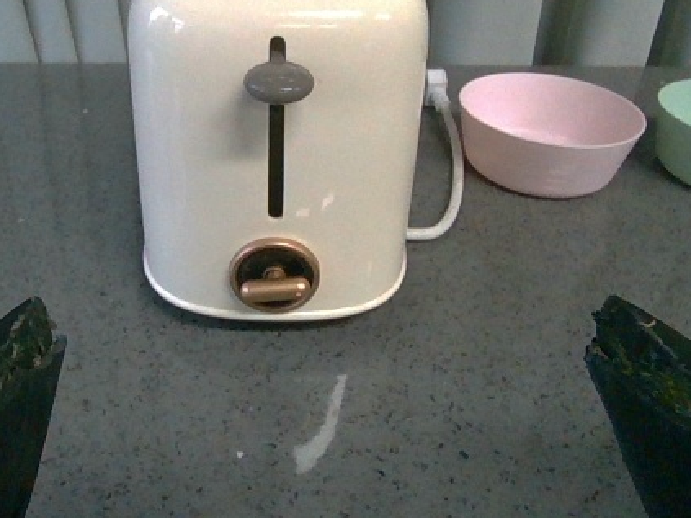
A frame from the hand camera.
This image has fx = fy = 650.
What is the current distance between the fingertips and the toaster? [m] Format: JSON
Answer:
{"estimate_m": 0.134}
